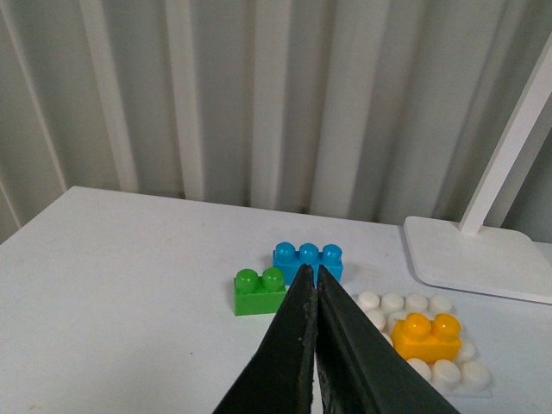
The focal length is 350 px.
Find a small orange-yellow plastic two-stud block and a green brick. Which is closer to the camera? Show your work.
Small orange-yellow plastic two-stud block: pixel (429, 341), depth ≈ 36.6 cm
Green brick: pixel (257, 295), depth ≈ 42.1 cm
Compare the depths: 36.6 < 42.1
Closer: small orange-yellow plastic two-stud block
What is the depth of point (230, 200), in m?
0.747
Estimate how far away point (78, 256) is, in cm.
52.1
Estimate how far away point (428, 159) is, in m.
0.610
